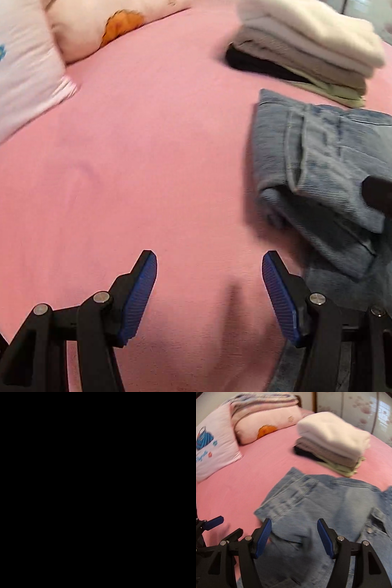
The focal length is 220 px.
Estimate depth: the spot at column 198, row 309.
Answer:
Approximately 15.3cm.
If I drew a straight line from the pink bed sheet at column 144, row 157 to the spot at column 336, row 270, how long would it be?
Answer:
Approximately 22.1cm.
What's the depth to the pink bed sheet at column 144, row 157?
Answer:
Approximately 23.3cm.
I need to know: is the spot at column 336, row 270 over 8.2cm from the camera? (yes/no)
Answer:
Yes.
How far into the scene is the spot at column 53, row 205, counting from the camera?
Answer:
Approximately 20.9cm.
